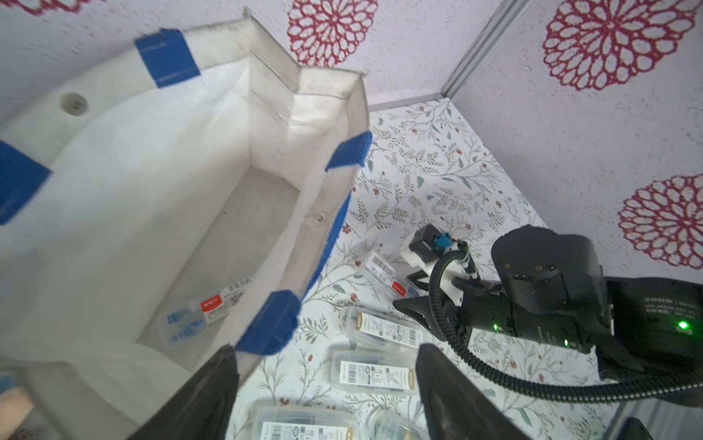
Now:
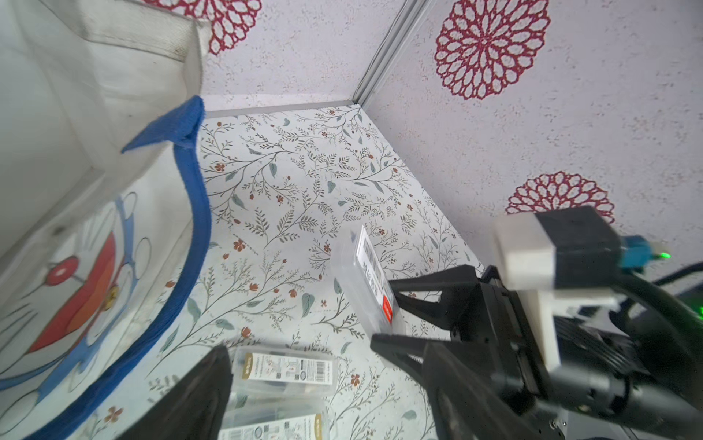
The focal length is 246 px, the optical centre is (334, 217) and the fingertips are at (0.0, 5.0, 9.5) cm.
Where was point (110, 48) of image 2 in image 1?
[305, 96]
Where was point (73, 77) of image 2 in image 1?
[272, 112]
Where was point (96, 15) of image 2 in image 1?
[306, 79]
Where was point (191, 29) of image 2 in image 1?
[358, 79]
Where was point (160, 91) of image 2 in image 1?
[324, 119]
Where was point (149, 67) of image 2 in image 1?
[322, 104]
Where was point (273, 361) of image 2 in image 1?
[377, 322]
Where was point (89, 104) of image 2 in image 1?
[277, 128]
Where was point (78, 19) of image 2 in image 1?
[296, 82]
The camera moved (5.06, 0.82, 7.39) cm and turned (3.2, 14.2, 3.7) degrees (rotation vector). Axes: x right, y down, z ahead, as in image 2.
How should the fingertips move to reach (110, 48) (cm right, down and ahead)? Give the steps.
Match in image 1: (305, 96)
Lens distortion: small
Corrected for the turn = (305, 96) rotated by (-3.2, -14.2, -3.7) degrees = (234, 110)
Disparity in x = 234 - 110 = 124 px
Pixels from centre = 234 - 334 = -100 px
Depth = (focal length * move right - pixels from centre * move ahead) / disparity = (246 * 5.06 - (-100) * 7.39) / 124 = (1244.76 - (-739)) / 124 = 1983.76 / 124 = 16.0 cm
Right of the camera ≈ -14.7 cm
Down from the camera ≈ -10.4 cm
Offset = (right, down, depth) - fingertips = (-14.7, -10.4, 16.0) - (0.0, 5.0, 9.5) = (-14.7, -15.4, 6.5) cm
Between the fingers? no
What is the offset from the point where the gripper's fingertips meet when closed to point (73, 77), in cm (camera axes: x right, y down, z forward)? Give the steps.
Match in image 1: (272, 112)
Lens distortion: small
Corrected for the turn = (272, 112) rotated by (-3.2, -14.2, -3.7) degrees = (197, 125)
Disparity in x = 197 - 73 = 124 px
Pixels from centre = 197 - 334 = -137 px
Depth = (focal length * move right - pixels from centre * move ahead) / disparity = (246 * 5.06 - (-137) * 7.39) / 124 = (1244.76 - (-1012.43)) / 124 = 2257.19 / 124 = 18.2 cm
Right of the camera ≈ -19.4 cm
Down from the camera ≈ -9.9 cm
Offset = (right, down, depth) - fingertips = (-19.4, -9.9, 18.2) - (0.0, 5.0, 9.5) = (-19.4, -14.9, 8.7) cm
Between the fingers? no
